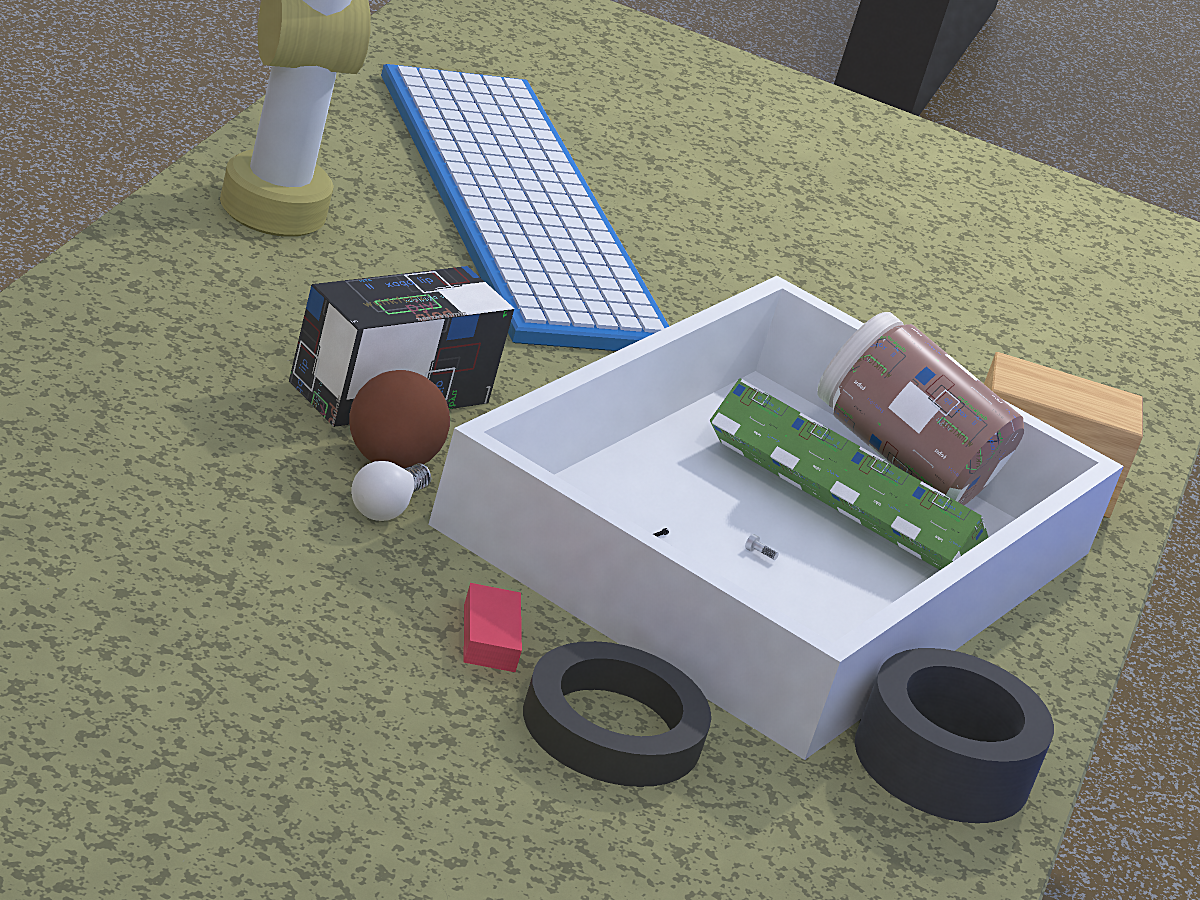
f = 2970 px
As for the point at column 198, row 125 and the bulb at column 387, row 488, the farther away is the point at column 198, row 125.
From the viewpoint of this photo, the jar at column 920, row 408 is 2.0 m away.
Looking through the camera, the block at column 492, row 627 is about 1.8 m away.
